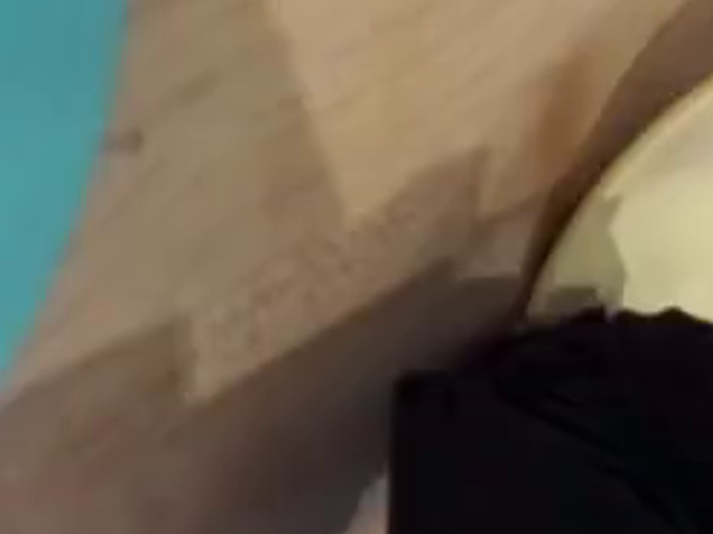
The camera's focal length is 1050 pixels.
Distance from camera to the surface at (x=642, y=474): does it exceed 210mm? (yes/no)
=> No.
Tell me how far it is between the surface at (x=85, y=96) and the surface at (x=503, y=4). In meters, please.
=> I get 0.078m.
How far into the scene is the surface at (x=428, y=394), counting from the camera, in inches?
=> Roughly 6.4in.
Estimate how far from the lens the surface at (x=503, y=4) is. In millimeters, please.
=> I'd estimate 145mm.
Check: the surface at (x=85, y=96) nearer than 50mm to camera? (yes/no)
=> No.
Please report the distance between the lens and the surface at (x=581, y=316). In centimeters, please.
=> Depth: 18.8cm.
